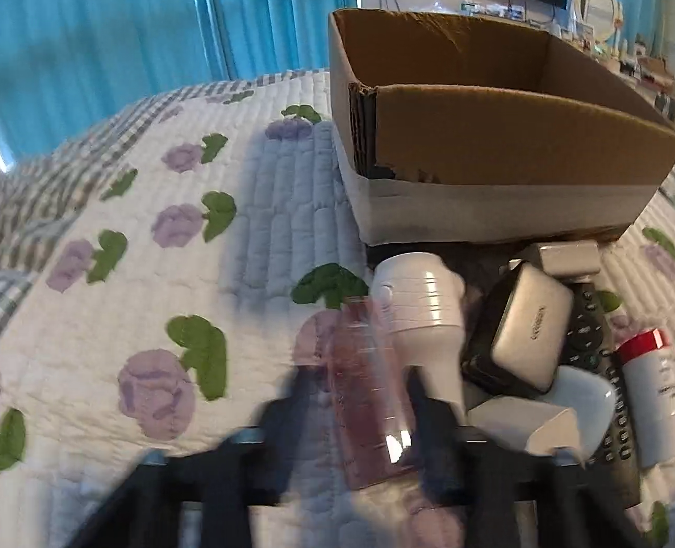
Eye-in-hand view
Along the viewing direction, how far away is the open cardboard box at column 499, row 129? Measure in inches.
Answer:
Looks like 4.0 inches.
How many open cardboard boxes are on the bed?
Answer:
One
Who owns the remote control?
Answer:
The photo can't tell that
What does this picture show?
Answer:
A gripper reaches over a quilt with purple flowers and green leaves, towards a clear pinkish flat object beside a group of small items, with an open cardboard box behind them.
